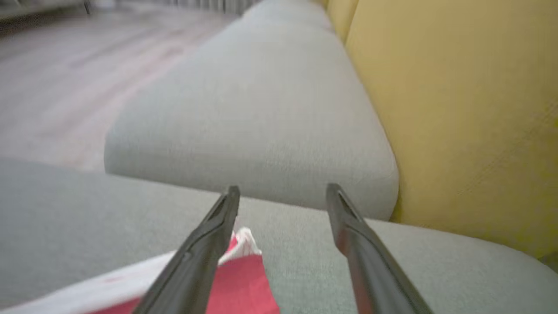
Along the viewing direction, how far away is pixel (224, 282) (millimetres)? 180
Along the viewing direction, how far away is pixel (297, 284) (millimetres)? 192
Along the viewing direction, how far away is pixel (381, 148) (millimetres)? 435
Along the viewing direction, how far away is pixel (273, 257) (millimetres)? 209
Along the viewing direction, how far away is pixel (70, 26) (millimetres)? 1731
